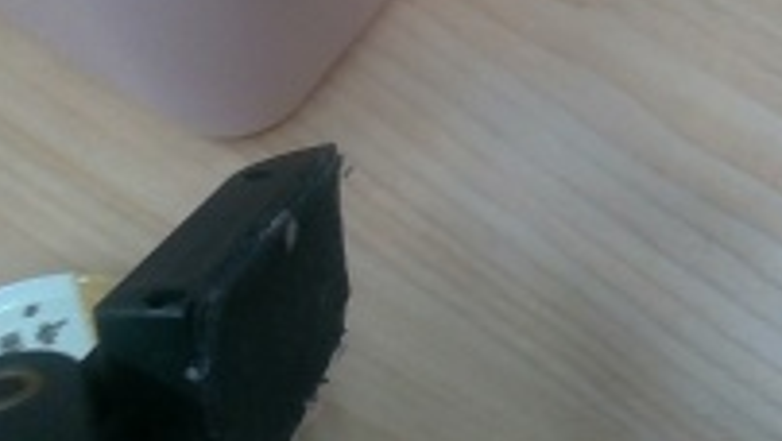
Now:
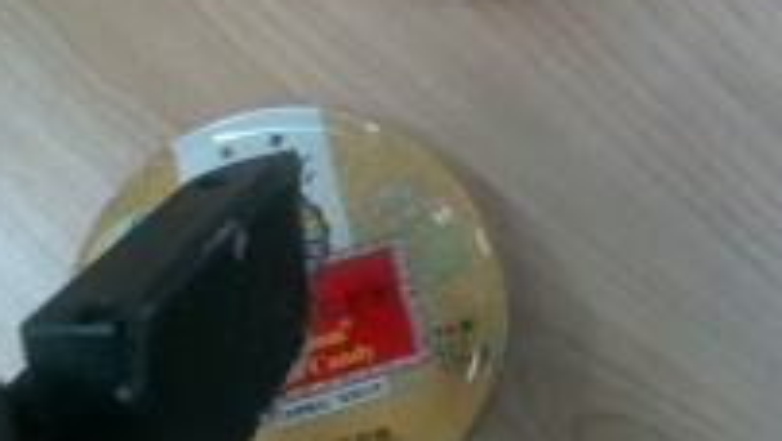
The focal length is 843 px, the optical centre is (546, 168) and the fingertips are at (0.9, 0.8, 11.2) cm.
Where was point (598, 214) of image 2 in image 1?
[372, 333]
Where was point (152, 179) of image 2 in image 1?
out of view
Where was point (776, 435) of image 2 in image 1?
out of view
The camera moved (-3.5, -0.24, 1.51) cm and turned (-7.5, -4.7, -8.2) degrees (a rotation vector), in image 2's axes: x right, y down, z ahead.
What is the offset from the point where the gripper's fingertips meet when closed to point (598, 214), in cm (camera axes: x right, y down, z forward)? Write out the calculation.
Same point in image 1: (372, 333)
Lens distortion: small
With the camera's turn undone = (372, 333) rotated by (7.5, 4.7, 8.2) degrees = (432, 199)
Disparity in x = 432 - 598 = -166 px
Pixels from centre = 432 - 546 = -114 px
Depth = (focal length * move right - pixels from centre * move ahead) / disparity = (843 * (-3.5) - (-114) * 1.51) / (-166) = (-2950.5 - (-172.14)) / (-166) = -2778.36 / (-166) = 16.7 cm
Right of the camera = (x - centre x) * depth / focal length = (598 - 546) * 16.7 / 843 = 1.0 cm
Down from the camera = (y - centre y) * depth / focal length = (214 - 168) * 16.7 / 843 = 0.9 cm
From the fingertips = (right, down, depth) - fingertips = (1.0, 0.9, 16.7) - (0.9, 0.8, 11.2) = (0.1, 0.1, 5.5) cm
Between the fingers? no
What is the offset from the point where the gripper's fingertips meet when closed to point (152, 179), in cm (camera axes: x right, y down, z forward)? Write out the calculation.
Same point in image 1: out of view, so can't triangulate
Depth by eye: about 13.0 cm
Right of the camera = (x - centre x) * depth / focal length = (152 - 546) * 13.0 / 843 = -6.1 cm
Down from the camera = (y - centre y) * depth / focal length = (179 - 168) * 13.0 / 843 = 0.2 cm
From the fingertips = (right, down, depth) - fingertips = (-6.1, 0.2, 13.0) - (0.9, 0.8, 11.2) = (-7.0, -0.6, 1.8) cm
Between the fingers? no
